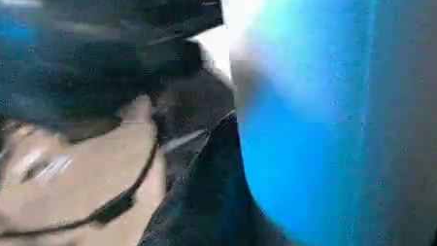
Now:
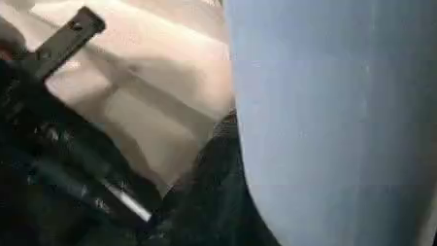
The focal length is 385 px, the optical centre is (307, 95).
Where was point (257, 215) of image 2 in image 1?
on the gripper
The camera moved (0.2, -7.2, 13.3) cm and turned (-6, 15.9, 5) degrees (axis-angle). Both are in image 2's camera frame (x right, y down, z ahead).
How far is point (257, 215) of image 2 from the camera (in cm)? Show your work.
Match in image 1: it moves with the camera, so can't triangulate
Estimated depth ≈ 6.7 cm
